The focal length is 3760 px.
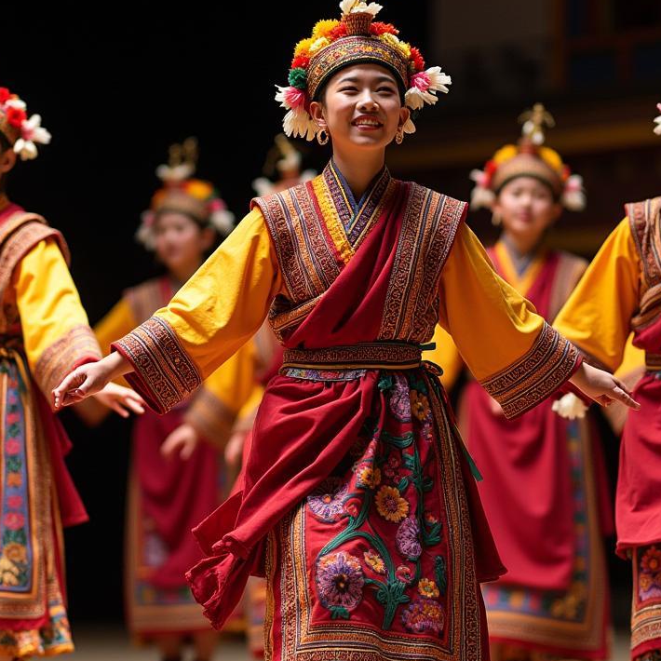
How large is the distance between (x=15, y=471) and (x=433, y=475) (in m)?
2.12

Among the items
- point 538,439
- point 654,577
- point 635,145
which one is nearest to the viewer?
point 654,577

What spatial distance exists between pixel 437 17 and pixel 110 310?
15.1ft

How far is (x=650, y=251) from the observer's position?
790 cm

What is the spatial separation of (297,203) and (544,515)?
3.71m

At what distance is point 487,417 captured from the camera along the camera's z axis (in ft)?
34.3

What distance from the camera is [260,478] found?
253 inches

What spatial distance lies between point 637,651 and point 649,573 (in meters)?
0.16

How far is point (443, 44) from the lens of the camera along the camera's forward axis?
2055 cm

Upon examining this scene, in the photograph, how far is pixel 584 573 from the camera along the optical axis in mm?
10256

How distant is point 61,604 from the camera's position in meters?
8.52

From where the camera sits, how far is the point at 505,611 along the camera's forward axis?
1019cm

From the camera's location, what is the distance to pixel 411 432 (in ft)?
21.2

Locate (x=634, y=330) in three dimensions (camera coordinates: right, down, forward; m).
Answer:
(0.65, 0.00, 7.99)

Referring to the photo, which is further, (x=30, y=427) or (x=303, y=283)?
(x=30, y=427)

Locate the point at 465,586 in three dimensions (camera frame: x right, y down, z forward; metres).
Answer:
(0.23, 0.44, 6.43)

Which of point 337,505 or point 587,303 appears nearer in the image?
point 337,505

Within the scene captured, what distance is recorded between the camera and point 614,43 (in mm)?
19739

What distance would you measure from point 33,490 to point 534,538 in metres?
2.20

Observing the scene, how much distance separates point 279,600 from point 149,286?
5.58 m

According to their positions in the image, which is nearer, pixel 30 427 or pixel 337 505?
pixel 337 505

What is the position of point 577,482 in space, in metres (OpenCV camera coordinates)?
(0.68, 0.42, 10.36)

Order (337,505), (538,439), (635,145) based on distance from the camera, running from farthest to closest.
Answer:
1. (635,145)
2. (538,439)
3. (337,505)
